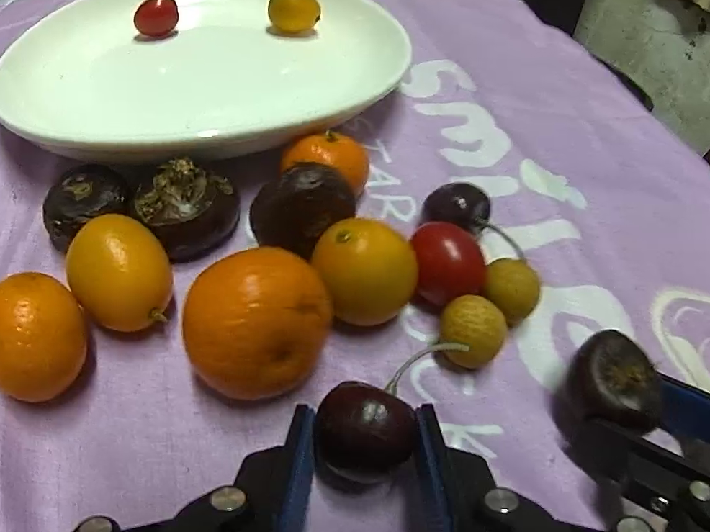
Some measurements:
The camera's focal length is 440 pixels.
i need the depth for the yellow fruit at pixel (472, 322)
I need it in centimetres. Number only. 14
What does the dark cherry at pixel (364, 430) measure across (centimetres)? Number only. 3
Wider than 1 cm? I mean the yellow fruit at pixel (472, 322). Yes.
